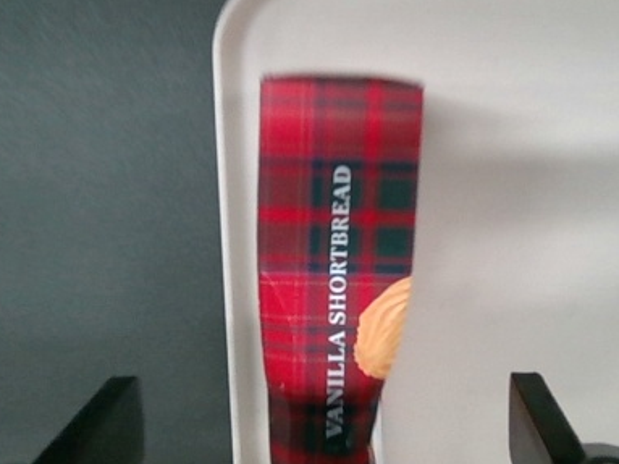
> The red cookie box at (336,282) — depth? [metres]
approximately 0.154 metres
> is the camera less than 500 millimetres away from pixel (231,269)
yes
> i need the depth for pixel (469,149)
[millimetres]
approximately 249 millimetres
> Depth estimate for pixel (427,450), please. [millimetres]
approximately 275 millimetres
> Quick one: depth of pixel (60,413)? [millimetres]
approximately 274 millimetres
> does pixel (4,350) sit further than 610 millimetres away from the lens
no
